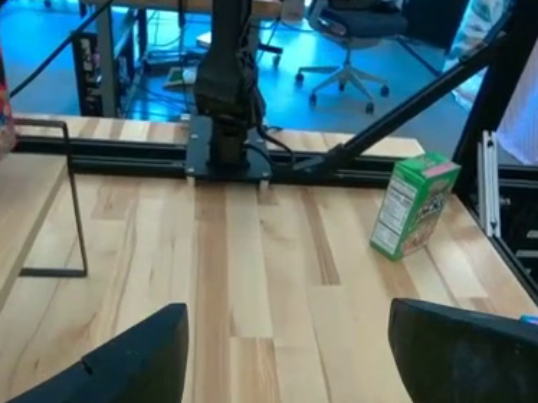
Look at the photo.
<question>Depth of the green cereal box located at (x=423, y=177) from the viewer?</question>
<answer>Its depth is about 52.4 centimetres.</answer>
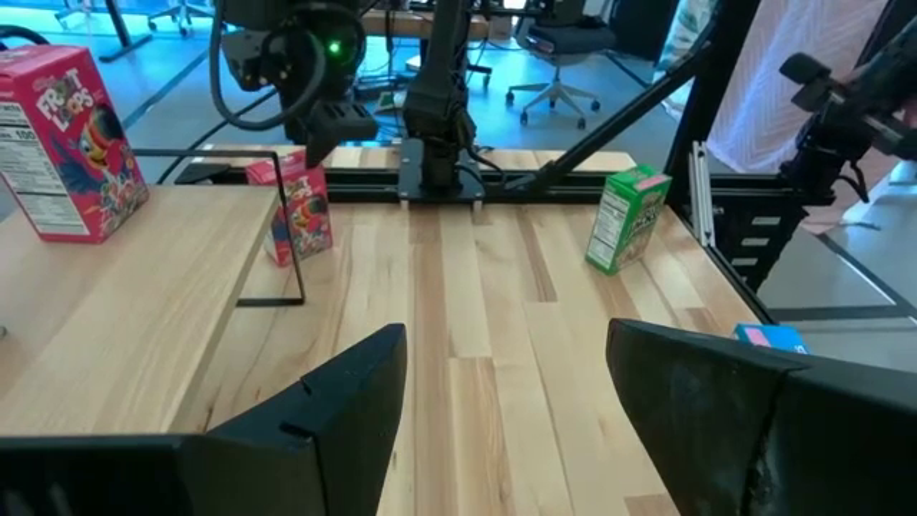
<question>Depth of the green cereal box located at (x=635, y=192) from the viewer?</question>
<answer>Its depth is about 52.4 centimetres.</answer>
